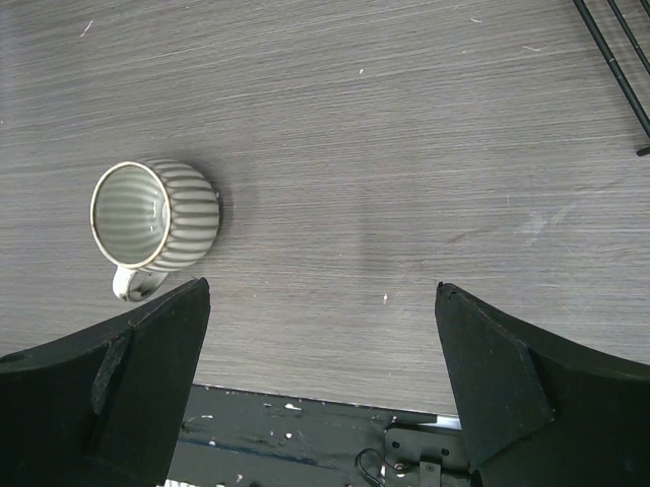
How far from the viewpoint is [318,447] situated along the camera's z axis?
0.36m

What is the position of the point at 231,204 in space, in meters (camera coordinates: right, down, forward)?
(-0.091, -0.037, 0.378)

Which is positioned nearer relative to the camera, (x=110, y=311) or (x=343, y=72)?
(x=343, y=72)

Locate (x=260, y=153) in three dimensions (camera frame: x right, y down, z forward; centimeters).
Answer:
(-6.1, -8.2, 36.7)

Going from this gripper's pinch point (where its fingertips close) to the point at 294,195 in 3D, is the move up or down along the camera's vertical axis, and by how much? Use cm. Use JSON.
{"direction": "up", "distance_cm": 6.1}

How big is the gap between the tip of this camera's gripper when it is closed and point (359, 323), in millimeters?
207

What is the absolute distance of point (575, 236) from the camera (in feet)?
0.97

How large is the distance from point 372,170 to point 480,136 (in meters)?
0.09

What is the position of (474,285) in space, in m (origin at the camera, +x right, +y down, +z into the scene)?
(0.119, 0.034, 0.317)

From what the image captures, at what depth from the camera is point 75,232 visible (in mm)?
438

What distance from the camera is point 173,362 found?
115mm

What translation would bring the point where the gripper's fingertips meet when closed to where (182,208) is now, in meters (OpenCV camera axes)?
(-0.112, -0.045, 0.167)

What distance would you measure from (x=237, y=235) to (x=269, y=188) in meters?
0.06

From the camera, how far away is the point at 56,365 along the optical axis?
0.07m

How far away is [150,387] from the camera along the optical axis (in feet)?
0.33

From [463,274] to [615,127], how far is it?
0.496ft

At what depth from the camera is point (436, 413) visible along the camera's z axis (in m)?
0.33

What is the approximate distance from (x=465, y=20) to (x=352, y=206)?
171mm

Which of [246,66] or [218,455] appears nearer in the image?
[246,66]

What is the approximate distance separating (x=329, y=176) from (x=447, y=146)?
10.1 centimetres

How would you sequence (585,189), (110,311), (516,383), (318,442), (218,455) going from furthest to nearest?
(110,311) > (218,455) > (318,442) > (585,189) > (516,383)

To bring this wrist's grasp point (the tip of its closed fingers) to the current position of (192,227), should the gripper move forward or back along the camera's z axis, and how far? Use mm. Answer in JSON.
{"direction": "forward", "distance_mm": 179}

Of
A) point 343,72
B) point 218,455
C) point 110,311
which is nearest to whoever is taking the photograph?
point 343,72

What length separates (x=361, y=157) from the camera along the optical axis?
1.113 ft

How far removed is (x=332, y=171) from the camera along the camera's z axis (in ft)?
1.14

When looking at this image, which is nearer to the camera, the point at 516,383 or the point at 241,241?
the point at 516,383

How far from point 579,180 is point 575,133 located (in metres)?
0.04
